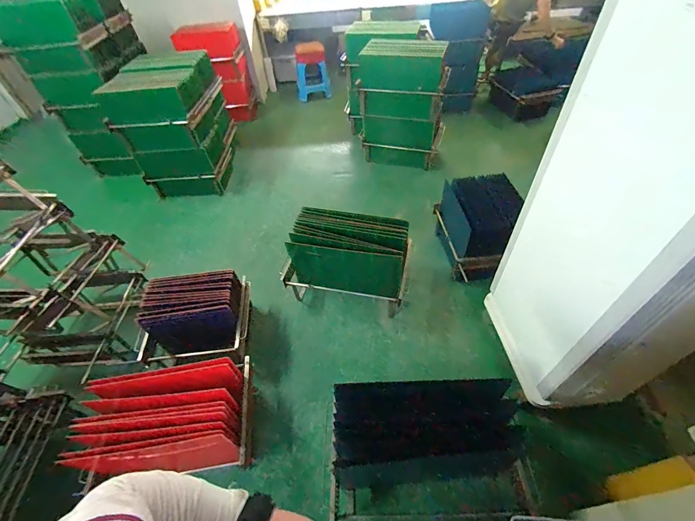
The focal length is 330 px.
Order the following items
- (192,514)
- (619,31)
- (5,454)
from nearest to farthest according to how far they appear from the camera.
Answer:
(192,514) < (619,31) < (5,454)

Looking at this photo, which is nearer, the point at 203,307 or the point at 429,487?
the point at 429,487

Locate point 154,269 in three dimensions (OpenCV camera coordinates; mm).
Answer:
(-1383, 65, 2340)

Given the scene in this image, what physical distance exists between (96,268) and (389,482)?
5.990 ft

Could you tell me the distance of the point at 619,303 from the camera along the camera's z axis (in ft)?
3.068

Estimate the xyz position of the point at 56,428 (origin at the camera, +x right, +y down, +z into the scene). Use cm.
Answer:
(-128.6, 74.4, 144.4)

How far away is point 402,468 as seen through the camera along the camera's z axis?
4.337 feet

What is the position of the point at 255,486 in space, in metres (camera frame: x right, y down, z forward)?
(-0.379, 0.937, 1.354)

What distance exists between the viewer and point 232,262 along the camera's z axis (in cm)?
241.1

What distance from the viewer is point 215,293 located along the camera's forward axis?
1.676m

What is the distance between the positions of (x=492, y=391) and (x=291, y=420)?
2.960 ft

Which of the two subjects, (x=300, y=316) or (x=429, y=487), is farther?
(x=300, y=316)

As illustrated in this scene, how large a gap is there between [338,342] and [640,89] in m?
1.584

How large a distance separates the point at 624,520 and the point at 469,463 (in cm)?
48.9

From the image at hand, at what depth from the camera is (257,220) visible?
2860 millimetres

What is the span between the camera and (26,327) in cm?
145.8

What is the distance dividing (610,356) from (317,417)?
3.883ft

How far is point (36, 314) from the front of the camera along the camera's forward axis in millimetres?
1484

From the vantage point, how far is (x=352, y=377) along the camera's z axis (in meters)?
1.663

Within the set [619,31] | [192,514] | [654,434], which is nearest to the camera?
[192,514]

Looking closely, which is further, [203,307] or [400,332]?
[400,332]

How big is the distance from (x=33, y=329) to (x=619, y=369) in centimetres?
264.6

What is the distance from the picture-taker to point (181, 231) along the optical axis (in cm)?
259.5
